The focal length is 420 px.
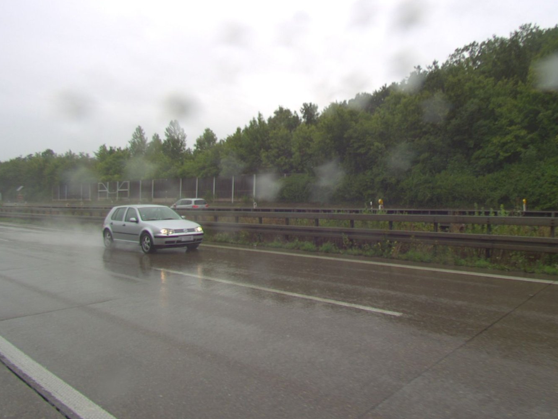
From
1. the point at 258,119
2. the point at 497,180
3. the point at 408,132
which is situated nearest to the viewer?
the point at 497,180

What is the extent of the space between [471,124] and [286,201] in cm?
2100

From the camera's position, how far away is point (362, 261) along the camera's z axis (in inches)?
450

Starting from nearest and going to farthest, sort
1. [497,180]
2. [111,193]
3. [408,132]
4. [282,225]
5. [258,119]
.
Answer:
1. [282,225]
2. [497,180]
3. [408,132]
4. [258,119]
5. [111,193]

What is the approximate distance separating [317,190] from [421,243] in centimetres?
3446

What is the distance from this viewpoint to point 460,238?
35.0 feet

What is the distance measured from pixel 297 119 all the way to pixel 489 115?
28906 millimetres

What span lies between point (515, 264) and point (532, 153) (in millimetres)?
26093

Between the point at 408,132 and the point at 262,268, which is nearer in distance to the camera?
the point at 262,268

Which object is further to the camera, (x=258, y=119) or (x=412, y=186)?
(x=258, y=119)

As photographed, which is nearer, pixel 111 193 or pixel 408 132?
pixel 408 132

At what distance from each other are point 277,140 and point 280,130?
11422 mm

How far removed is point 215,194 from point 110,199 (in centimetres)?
3132

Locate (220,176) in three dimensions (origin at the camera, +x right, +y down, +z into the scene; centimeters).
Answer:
(-787, -437, 5698)

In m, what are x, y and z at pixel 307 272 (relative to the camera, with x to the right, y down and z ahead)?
(0.89, 1.89, 12.94)

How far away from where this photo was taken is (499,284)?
8835mm

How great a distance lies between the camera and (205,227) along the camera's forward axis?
20.0 m

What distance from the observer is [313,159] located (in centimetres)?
4976

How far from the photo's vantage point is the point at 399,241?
10894 mm

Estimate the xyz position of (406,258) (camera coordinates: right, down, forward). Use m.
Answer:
(3.42, 1.27, 11.08)

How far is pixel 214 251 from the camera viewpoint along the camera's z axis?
48.3 feet

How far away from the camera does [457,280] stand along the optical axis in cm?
923

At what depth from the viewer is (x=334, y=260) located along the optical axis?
1197 cm
